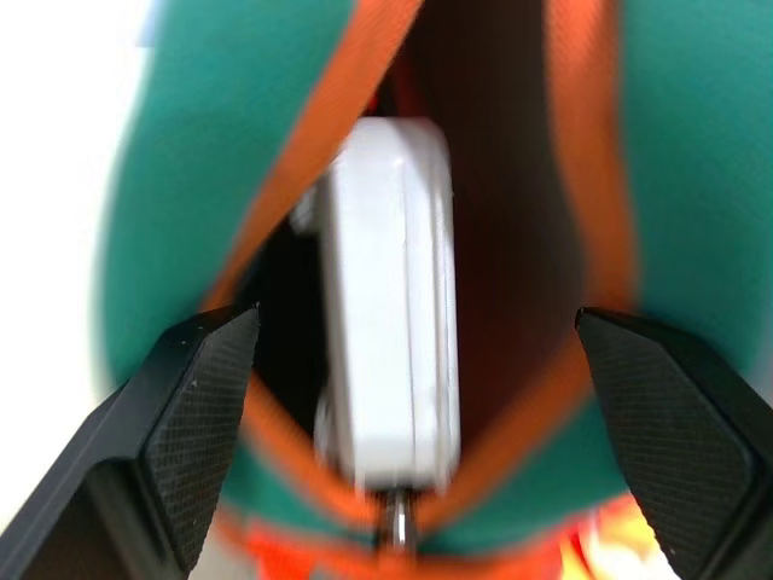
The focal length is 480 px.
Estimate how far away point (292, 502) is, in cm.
11.9
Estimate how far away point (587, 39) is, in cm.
7.0
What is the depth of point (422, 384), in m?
0.099
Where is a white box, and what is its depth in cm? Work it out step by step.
Pixel: (394, 303)
Edges: (383, 117), (389, 540)
Span in the image = √((389 − 383)² + (540 − 117)²) = 423 px
True span ≈ 9.1 cm
Distance = focal length × true span / span in the image = 480 × 9.1 / 423 = 10.3 cm
